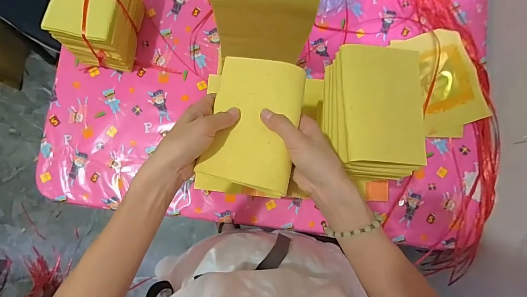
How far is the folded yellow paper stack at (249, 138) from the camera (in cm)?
34.7
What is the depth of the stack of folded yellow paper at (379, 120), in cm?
40.7
